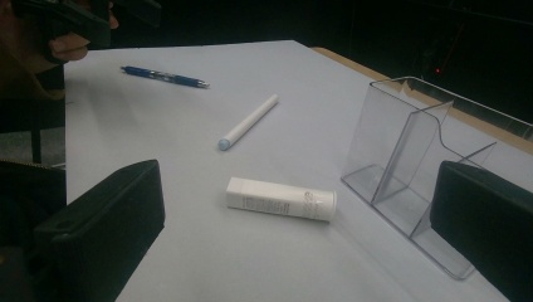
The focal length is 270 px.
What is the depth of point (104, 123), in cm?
31.5
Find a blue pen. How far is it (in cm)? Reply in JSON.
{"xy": [153, 74], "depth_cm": 43.0}
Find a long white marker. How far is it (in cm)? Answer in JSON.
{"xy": [243, 127], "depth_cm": 32.0}
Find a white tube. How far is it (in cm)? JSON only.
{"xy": [252, 195], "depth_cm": 21.9}
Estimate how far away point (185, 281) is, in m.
0.18
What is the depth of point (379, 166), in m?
0.23
